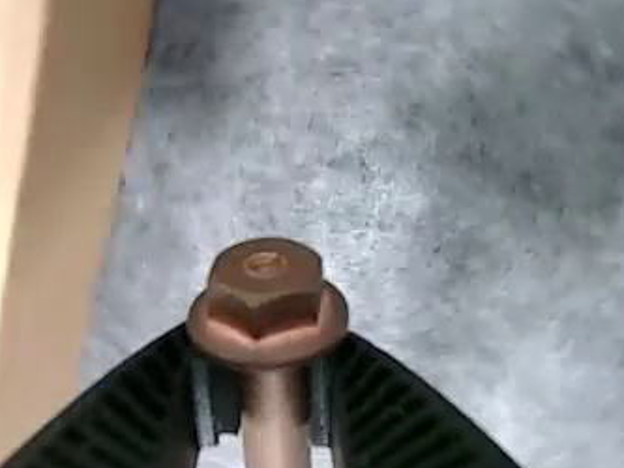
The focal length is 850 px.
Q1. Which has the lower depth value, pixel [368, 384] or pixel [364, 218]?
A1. Pixel [368, 384], by the look of it.

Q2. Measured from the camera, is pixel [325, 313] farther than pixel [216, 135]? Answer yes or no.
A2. No.

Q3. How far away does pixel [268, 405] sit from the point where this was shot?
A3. I'd say 12 cm.

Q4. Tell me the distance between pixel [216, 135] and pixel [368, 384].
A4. Somewhere around 7 cm.

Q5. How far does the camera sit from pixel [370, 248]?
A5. The depth is 17 cm.

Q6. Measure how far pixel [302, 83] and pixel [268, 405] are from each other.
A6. It comes to 7 cm.

